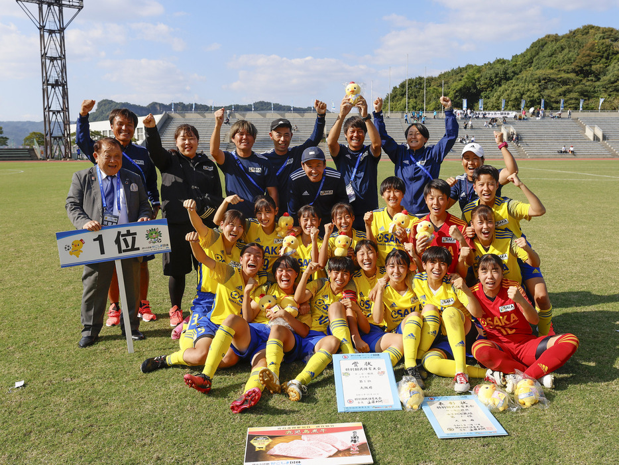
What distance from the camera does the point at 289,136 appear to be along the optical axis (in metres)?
5.20

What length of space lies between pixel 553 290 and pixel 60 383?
5.91 meters

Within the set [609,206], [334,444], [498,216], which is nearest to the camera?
[334,444]

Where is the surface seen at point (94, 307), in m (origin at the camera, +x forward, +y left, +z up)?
(4.48, 2.23, -0.78)

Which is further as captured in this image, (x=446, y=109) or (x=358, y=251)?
(x=446, y=109)

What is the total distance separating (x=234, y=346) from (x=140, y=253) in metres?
1.39

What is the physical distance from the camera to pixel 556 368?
136 inches

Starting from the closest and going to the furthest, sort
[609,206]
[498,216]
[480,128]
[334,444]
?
1. [334,444]
2. [498,216]
3. [609,206]
4. [480,128]

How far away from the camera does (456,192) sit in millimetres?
4969

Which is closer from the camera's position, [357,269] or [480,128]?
[357,269]

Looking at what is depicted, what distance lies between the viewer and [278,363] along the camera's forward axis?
3.60 meters

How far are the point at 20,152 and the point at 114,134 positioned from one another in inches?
2148

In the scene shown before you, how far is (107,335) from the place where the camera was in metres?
4.75

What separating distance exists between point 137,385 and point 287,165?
2.90 meters

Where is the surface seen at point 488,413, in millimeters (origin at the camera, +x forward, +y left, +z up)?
(3111, -1285, -1301)

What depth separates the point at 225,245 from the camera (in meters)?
4.45

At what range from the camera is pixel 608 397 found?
10.9 ft

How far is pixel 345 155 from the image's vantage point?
516 cm

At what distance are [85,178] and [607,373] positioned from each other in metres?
5.20

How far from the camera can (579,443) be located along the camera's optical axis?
280 cm

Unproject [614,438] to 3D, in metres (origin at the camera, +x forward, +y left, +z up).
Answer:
(2.85, -2.01, -1.36)

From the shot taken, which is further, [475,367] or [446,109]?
[446,109]

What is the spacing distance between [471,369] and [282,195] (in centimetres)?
281
